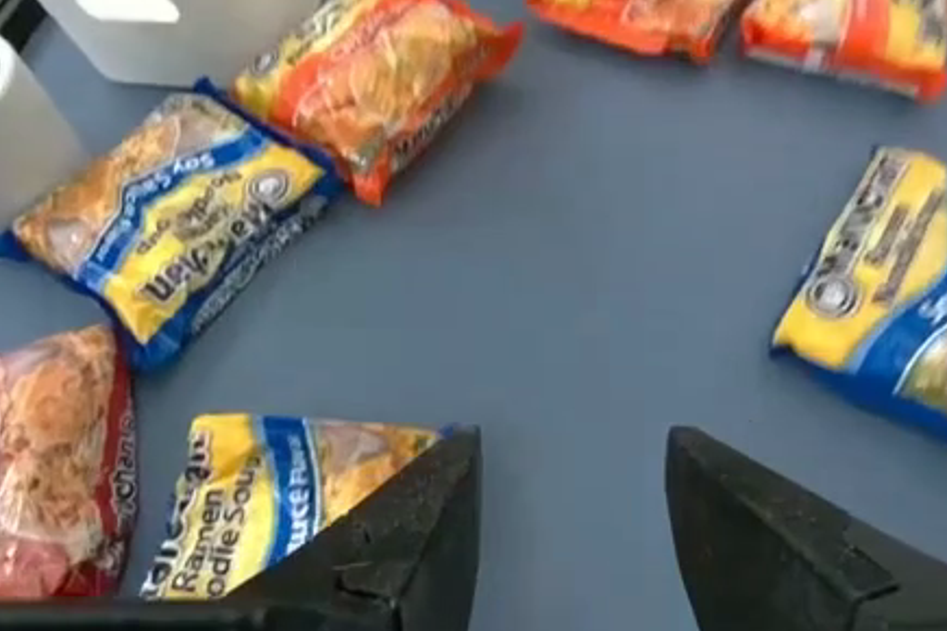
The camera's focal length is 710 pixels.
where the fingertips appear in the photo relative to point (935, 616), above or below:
above
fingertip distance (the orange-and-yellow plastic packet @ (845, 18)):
0.37 metres
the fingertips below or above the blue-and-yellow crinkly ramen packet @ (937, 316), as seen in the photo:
below
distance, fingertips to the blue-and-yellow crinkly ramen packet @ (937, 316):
0.24 metres
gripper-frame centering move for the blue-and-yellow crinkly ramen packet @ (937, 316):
0.16 metres right, then 0.04 metres down
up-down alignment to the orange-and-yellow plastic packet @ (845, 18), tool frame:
0.09 metres up
